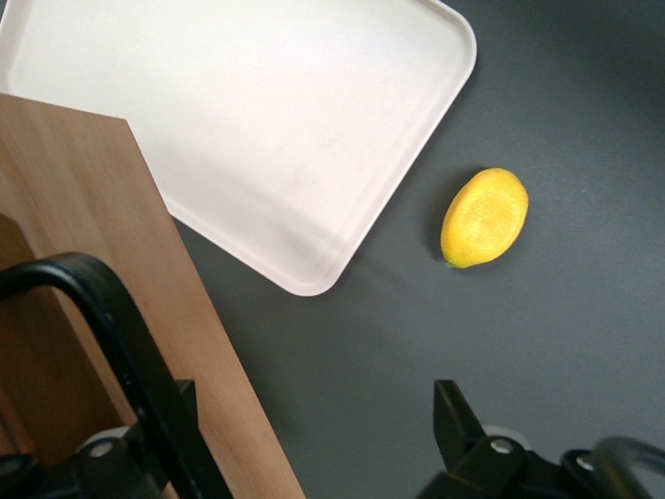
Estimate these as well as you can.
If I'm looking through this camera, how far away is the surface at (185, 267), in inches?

That's 7.9 inches.

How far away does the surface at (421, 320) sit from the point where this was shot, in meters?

0.374 meters.

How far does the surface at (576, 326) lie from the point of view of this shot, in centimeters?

Somewhere near 35.5 centimeters.

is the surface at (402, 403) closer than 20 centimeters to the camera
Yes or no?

No.

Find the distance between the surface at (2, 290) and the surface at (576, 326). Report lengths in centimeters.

Approximately 39.6 centimeters.

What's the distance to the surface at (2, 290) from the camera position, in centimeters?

Its depth is about 10.9 centimeters.

